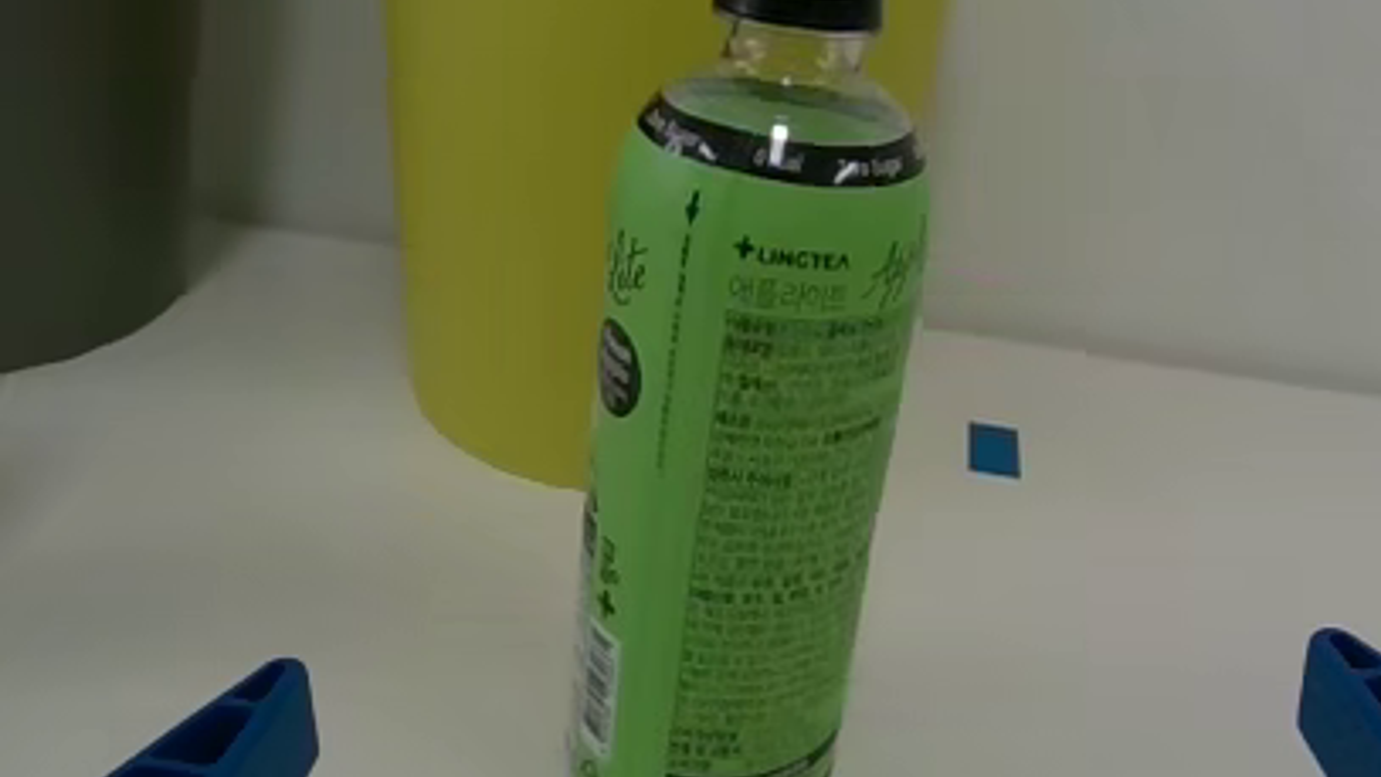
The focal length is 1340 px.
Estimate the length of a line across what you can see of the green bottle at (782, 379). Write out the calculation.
Real span: about 6.1 cm
Edge pixels: (597, 364), (901, 389)
Apparent span = sqrt((901 - 597)^2 + (389 - 364)^2) = 305 px
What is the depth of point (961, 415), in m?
0.52
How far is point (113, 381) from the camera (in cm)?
45.6
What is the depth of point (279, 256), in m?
0.57
